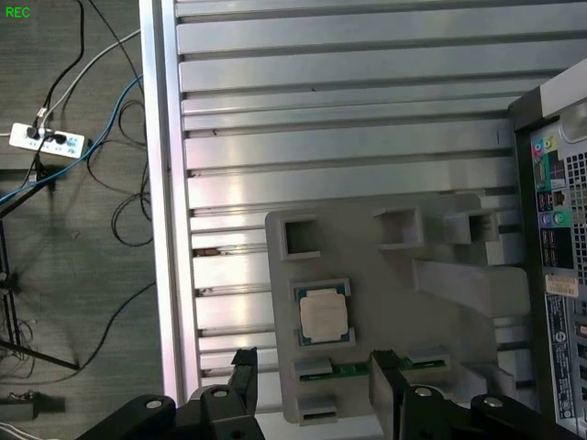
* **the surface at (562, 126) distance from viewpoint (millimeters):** 313
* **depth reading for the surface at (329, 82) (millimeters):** 370
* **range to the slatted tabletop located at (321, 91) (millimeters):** 369
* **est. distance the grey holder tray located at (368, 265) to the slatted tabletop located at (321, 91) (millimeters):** 182
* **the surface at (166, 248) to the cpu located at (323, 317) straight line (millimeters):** 166
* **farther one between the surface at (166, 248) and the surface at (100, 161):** surface at (100, 161)
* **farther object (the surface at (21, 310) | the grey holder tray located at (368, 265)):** surface at (21, 310)
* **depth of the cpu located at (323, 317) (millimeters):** 339
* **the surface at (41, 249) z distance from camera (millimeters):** 1164
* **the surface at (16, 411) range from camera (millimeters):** 1117
